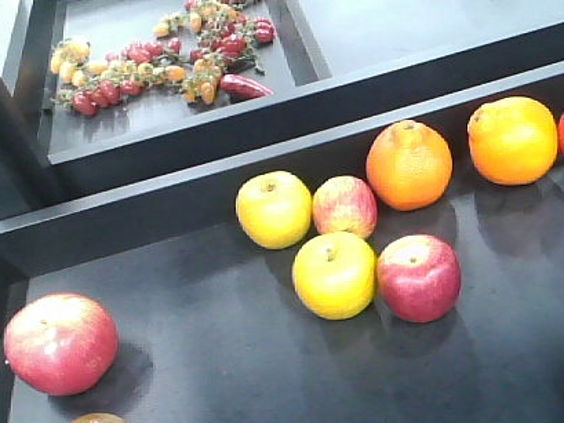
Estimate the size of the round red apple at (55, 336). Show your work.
Actual size ≈ 9.4 cm
Endpoints: (24, 305), (98, 379)
Size in the image = √((98 − 24)² + (379 − 305)²) = 105 px
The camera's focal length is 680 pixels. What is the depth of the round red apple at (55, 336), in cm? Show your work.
Depth = focal length × actual size / size in the image = 680 × 9.4 / 105 = 60.9 cm
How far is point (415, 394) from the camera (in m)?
0.592
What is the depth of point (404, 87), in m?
0.857
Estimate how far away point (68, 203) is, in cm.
75.3
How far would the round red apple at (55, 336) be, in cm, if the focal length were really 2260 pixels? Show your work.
Depth = focal length × actual size / size in the image = 2260 × 9.4 / 105 = 202.3 cm
